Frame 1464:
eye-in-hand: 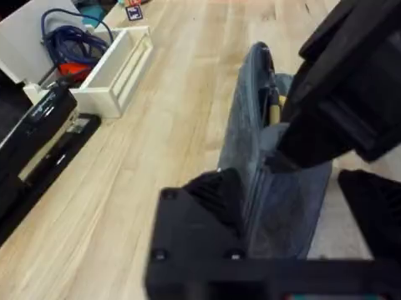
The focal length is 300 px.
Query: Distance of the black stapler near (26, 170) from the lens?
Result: Its depth is about 0.319 m.
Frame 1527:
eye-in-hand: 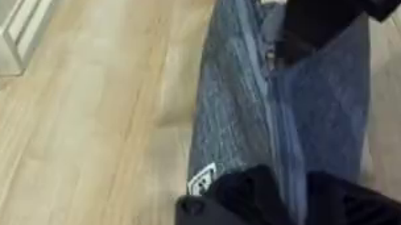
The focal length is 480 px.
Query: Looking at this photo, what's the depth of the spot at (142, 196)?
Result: The camera is 0.291 m from the spot at (142, 196).
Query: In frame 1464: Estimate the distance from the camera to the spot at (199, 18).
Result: 0.593 m or so.
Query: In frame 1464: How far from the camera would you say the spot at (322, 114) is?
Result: Approximately 0.107 m.
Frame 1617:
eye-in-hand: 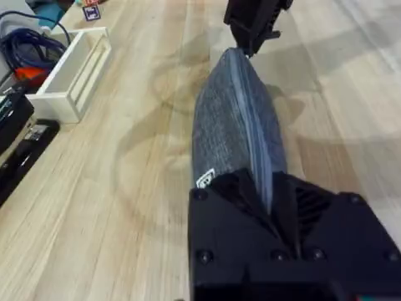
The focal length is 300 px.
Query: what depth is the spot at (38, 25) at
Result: Close to 0.461 m.
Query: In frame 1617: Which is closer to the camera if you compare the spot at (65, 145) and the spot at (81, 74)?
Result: Pretty sure it's the spot at (65, 145).
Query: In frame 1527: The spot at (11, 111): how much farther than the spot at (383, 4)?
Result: Around 0.203 m, I think.
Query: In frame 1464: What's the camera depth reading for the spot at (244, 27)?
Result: 0.535 m from the camera.
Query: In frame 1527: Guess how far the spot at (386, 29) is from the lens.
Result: That's 0.386 m.
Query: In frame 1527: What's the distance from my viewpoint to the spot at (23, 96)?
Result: Maybe 0.370 m.
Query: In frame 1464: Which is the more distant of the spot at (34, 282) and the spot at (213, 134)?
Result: the spot at (213, 134)
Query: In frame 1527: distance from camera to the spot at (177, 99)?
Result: I'd say 0.351 m.
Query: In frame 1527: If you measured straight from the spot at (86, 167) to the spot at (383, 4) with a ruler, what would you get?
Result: Straight line: 0.215 m.
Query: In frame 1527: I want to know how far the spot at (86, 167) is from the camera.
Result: Around 0.311 m.
